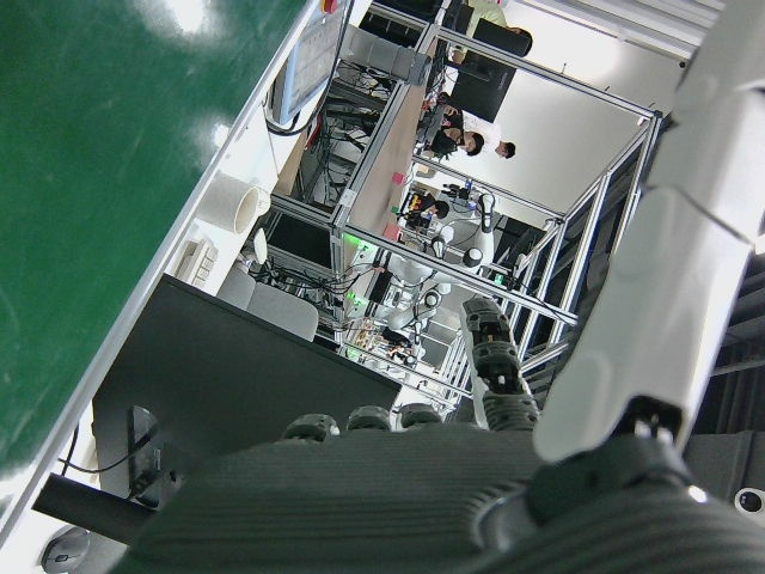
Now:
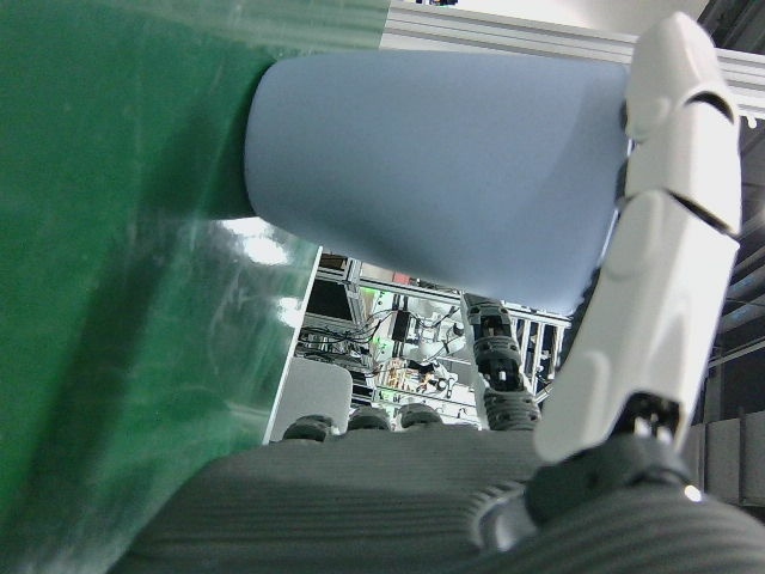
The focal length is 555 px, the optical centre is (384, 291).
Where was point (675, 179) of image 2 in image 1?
moved
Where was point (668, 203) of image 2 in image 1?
moved
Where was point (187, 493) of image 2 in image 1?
on the gripper
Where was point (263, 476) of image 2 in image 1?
on the gripper
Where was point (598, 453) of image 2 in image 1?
on the gripper
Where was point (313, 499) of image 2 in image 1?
on the gripper
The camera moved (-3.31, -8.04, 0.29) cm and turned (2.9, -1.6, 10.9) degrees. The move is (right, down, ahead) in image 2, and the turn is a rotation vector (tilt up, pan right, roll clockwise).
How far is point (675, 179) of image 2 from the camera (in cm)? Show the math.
Match in image 1: it moved, so can't triangulate
Estimated depth ≈ 7.9 cm
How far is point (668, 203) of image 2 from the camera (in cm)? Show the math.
Match in image 1: it moved, so can't triangulate
Estimated depth ≈ 7.8 cm
